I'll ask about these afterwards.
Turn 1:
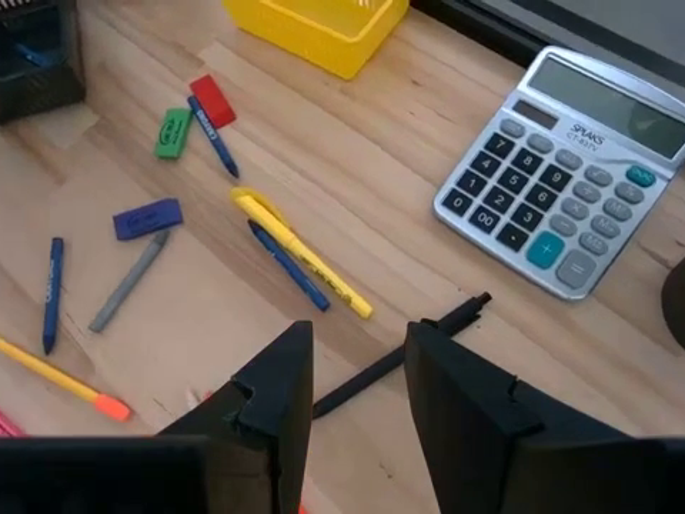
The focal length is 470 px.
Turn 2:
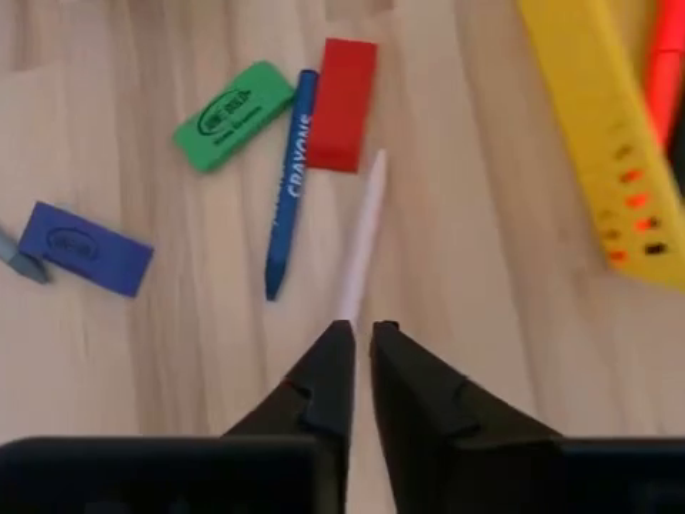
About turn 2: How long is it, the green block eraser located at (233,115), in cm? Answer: Around 5cm, longest side.
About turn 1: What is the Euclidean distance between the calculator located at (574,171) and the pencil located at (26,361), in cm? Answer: Estimated: 40cm.
